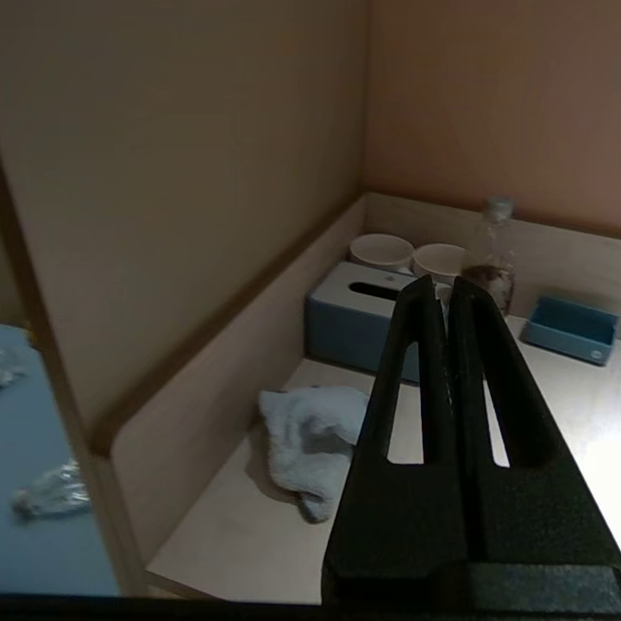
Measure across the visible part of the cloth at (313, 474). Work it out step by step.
Real size: about 12.5 cm
Opposite edges: (313, 386), (313, 522)
Size in pixels = 522 - 386 = 136 px
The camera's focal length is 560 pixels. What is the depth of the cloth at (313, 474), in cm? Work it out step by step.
Distance from the camera = focal length * real size / size in pixels = 560 * 12.5 / 136 = 51.5 cm
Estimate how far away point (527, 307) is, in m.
0.815
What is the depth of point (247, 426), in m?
0.599
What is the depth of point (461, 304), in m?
0.129
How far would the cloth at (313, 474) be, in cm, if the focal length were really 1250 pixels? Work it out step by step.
Distance from the camera = focal length * real size / size in pixels = 1250 * 12.5 / 136 = 114.9 cm
